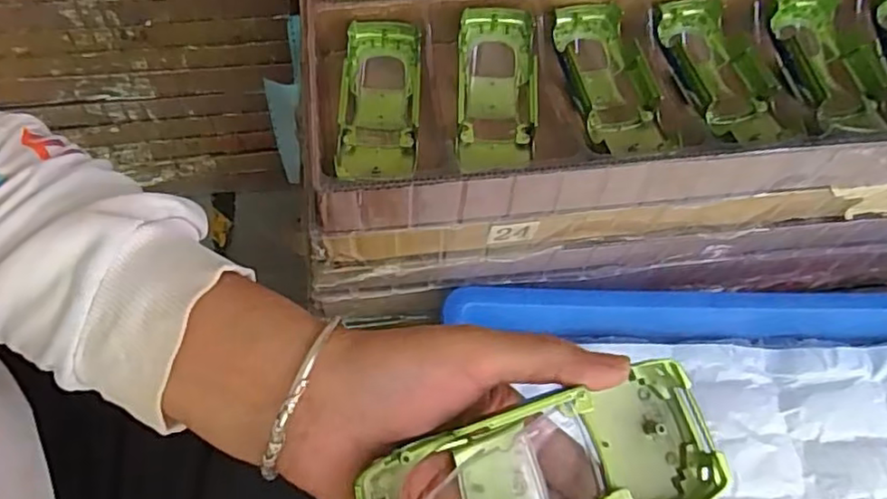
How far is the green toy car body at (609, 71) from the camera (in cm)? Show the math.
Opposite edges: (580, 5), (637, 157)
True span ≈ 11.6 cm
Apparent span = sqrt((637 - 580)^2 + (157 - 5)^2) = 162 px
Focal length ≈ 610 px
Distance = focal length * true span / apparent span = 610 * 11.6 / 162 = 43.7 cm
